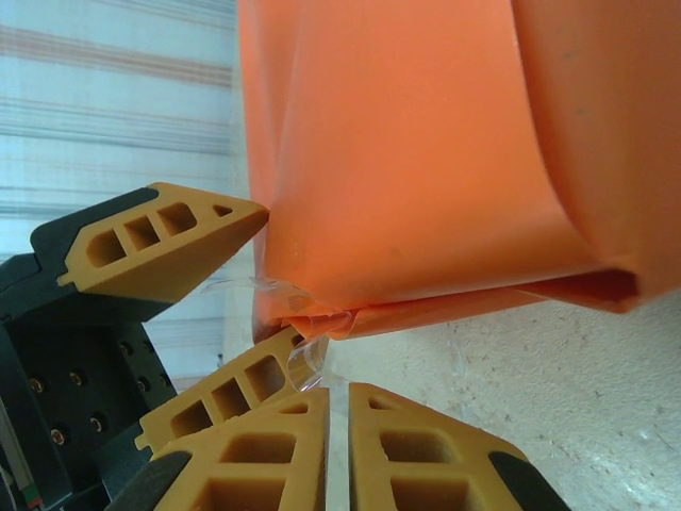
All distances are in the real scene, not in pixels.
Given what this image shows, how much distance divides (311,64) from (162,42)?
0.632 meters

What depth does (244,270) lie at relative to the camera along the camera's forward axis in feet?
1.780

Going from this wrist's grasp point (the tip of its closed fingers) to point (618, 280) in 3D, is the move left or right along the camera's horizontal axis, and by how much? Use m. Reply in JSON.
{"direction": "right", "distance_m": 0.028}

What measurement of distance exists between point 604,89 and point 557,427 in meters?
0.114

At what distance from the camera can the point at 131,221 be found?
0.441 ft

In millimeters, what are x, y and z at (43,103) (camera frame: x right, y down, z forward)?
(-407, -206, 573)

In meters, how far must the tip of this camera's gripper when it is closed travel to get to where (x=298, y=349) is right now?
0.037

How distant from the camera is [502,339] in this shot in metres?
0.144

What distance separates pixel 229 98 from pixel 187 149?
0.342ft

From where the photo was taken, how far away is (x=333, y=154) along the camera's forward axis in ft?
0.281

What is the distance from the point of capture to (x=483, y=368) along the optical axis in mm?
152

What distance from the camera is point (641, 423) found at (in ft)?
0.337

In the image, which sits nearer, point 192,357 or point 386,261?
point 386,261

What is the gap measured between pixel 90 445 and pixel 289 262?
0.081m

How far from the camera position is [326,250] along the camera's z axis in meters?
0.088

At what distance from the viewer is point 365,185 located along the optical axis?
73mm

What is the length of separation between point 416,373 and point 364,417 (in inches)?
4.82

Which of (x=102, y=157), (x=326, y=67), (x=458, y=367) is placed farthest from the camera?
(x=102, y=157)

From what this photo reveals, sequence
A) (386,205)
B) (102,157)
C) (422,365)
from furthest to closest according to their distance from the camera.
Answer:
(102,157) → (422,365) → (386,205)

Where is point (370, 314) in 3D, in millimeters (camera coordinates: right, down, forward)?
(6, 12, 80)

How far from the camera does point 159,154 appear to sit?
64.5cm

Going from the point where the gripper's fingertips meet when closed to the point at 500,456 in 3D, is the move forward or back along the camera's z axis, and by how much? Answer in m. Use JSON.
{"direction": "back", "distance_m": 0.031}

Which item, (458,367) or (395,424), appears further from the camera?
(458,367)

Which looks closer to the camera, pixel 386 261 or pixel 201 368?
pixel 386 261

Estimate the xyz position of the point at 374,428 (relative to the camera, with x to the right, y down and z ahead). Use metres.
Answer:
(0.006, 0.030, 0.071)

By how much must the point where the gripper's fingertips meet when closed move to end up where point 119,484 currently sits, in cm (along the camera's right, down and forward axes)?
(-6.1, 3.0, 2.1)

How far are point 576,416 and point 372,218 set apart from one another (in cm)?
9.4
